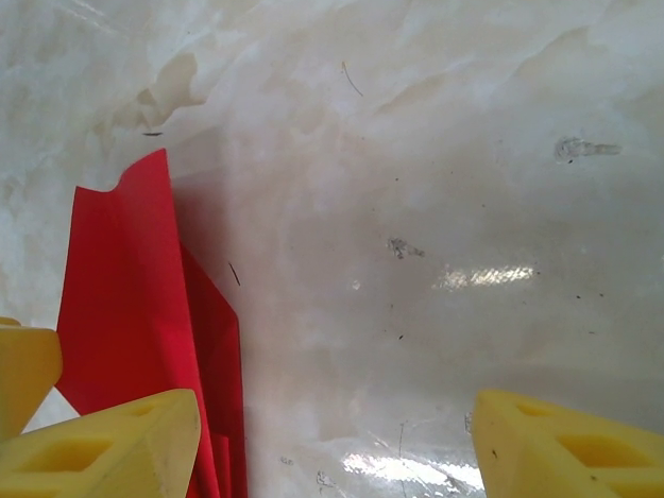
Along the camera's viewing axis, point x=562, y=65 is 0.108 m out.
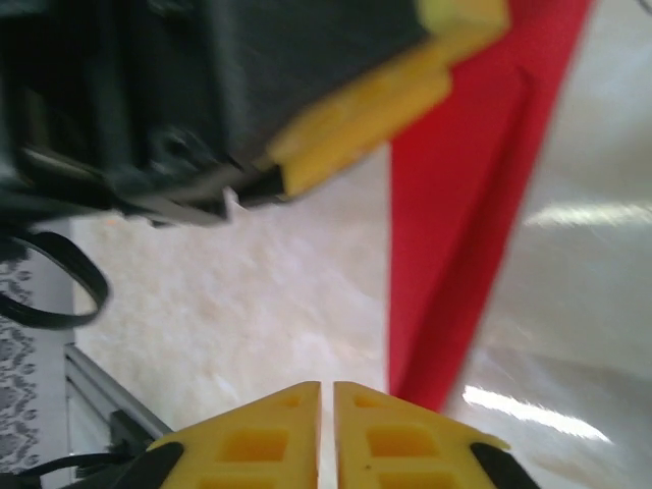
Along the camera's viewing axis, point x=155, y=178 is 0.063 m out.
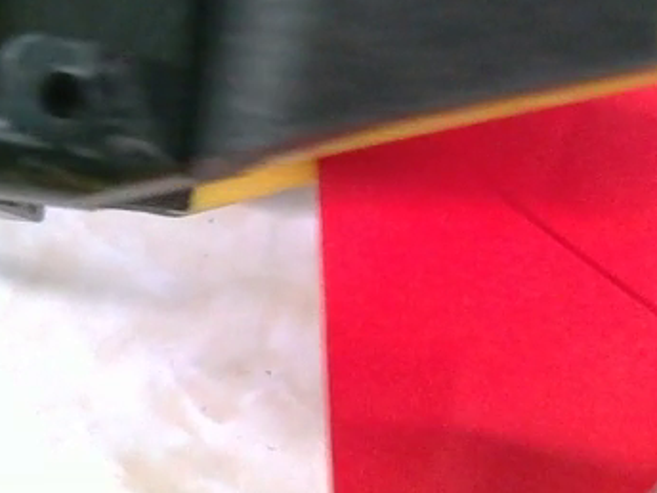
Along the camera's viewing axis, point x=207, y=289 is 0.172 m out.
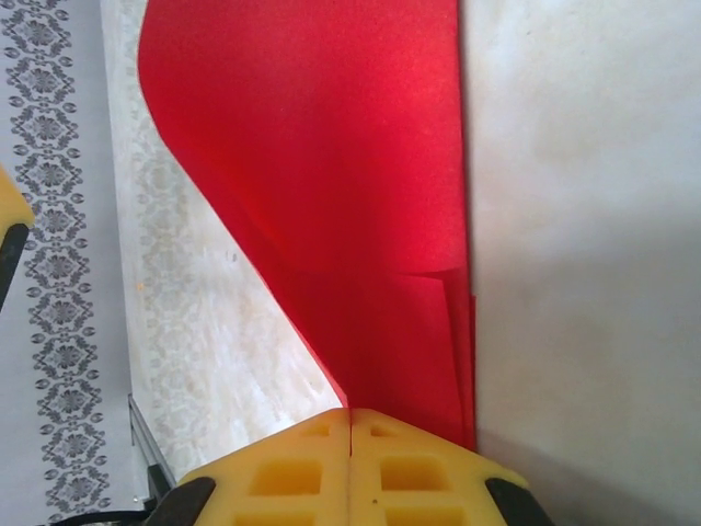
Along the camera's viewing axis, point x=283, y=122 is 0.108 m out.
